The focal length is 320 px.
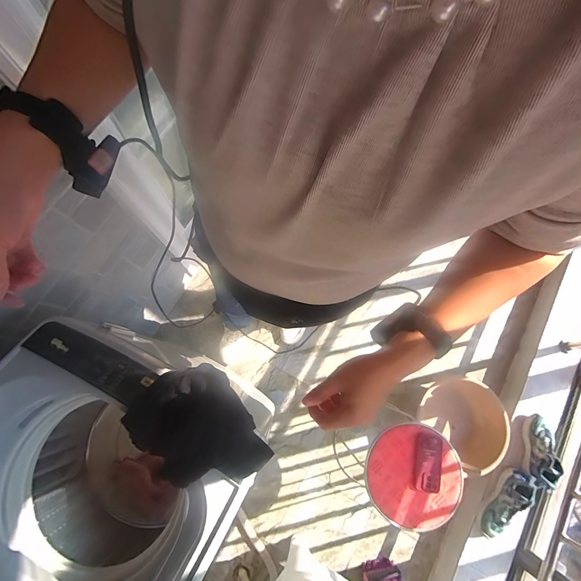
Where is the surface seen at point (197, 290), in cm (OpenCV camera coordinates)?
(-42.2, 0.1, 144.8)

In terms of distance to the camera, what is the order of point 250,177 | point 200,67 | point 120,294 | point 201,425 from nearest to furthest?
point 200,67
point 250,177
point 201,425
point 120,294

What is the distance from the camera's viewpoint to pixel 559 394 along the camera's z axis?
122.2 cm

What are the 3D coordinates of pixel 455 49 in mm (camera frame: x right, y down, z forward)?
(80, -117, 154)

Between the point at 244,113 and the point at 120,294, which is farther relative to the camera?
the point at 120,294

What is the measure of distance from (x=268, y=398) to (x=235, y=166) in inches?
47.69

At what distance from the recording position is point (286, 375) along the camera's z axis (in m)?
1.375

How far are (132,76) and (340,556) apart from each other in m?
1.506

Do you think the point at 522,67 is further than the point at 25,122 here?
No

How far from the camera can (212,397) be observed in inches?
21.04

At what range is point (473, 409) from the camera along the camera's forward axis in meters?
1.324

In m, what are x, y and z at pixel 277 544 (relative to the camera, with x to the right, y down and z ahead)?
(-0.048, 0.935, 1.173)

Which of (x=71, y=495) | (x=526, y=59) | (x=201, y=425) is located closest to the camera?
(x=526, y=59)

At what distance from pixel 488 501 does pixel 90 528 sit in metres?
1.243

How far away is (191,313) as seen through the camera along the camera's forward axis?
1410 mm

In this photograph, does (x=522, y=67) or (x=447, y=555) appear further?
(x=447, y=555)

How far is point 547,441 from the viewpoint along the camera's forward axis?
1.124 m

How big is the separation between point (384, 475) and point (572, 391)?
0.860 m

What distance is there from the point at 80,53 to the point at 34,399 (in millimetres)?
584

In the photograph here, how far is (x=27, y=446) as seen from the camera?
2.106 feet

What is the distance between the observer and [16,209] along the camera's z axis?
29.7cm

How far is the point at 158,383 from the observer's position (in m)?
0.566

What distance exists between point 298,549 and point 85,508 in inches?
28.58
